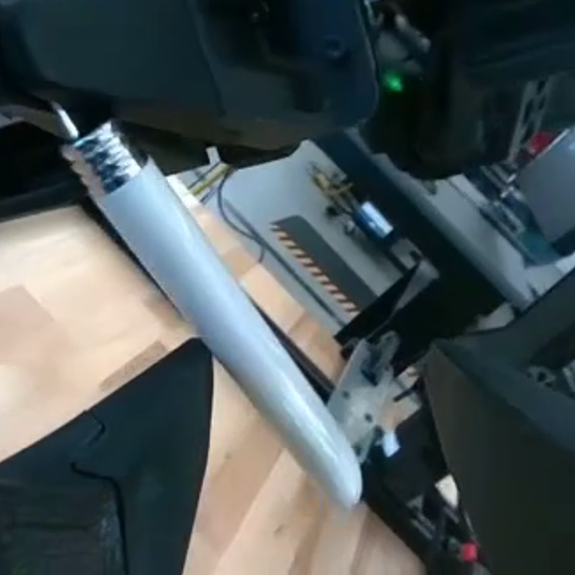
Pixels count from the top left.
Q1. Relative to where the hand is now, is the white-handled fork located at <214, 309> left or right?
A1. left

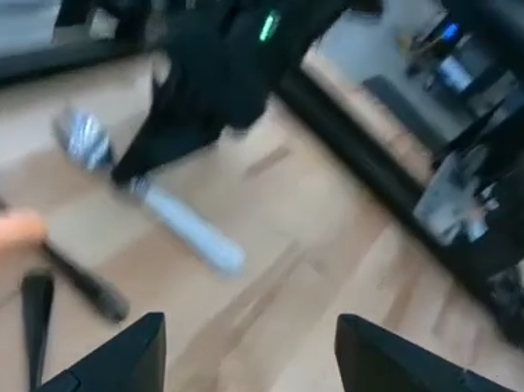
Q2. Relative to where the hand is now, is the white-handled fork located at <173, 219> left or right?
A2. left

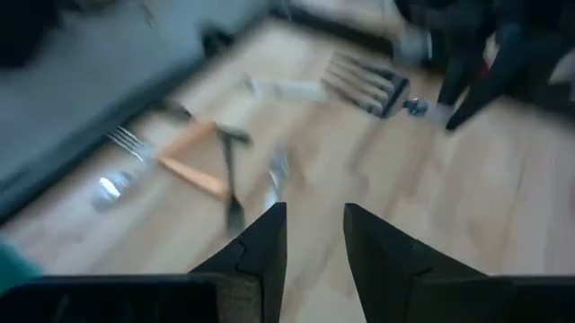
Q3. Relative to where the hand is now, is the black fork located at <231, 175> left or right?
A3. left

